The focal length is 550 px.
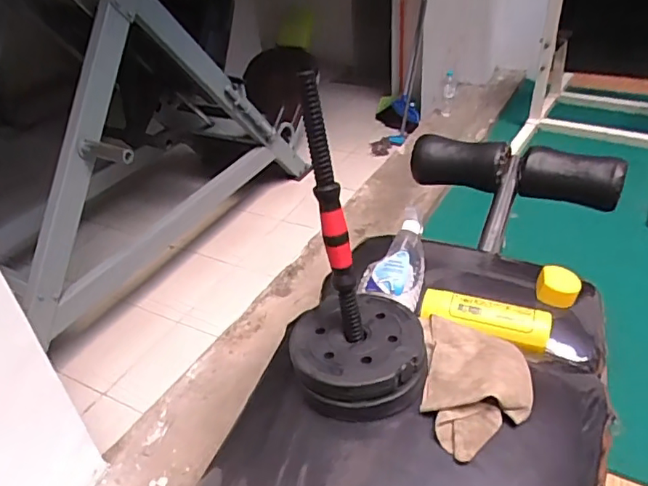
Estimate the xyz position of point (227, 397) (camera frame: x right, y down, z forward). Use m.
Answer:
(-0.260, 0.418, 1.479)

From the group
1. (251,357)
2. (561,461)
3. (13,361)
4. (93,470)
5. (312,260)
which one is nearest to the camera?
(561,461)

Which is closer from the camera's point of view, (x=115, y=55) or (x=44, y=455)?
(x=44, y=455)

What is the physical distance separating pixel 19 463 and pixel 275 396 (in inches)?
25.82

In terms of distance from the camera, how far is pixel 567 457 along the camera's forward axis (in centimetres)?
66.5

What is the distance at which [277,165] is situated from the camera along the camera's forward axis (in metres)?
2.644

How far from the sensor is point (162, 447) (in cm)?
135.2

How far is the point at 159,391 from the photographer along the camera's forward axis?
191.5cm

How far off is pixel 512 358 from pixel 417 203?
151.6 centimetres

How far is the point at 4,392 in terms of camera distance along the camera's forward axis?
1.012 metres

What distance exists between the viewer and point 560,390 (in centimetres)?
74.6

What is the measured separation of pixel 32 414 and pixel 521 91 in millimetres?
2272

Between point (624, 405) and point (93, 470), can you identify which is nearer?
point (93, 470)

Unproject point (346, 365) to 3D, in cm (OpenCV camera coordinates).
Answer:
(2.7, 15.0, 67.2)

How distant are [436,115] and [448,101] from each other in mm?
98

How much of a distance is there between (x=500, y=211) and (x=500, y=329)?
46.2 cm

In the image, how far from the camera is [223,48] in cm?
263.6

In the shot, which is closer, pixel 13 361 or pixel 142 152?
pixel 13 361

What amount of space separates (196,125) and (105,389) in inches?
54.38

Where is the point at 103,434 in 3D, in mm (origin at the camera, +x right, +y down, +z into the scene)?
(-683, 592, 1687)

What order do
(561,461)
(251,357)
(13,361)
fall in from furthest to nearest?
(251,357) > (13,361) > (561,461)

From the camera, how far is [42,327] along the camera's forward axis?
1.714 m

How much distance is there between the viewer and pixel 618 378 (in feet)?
6.784
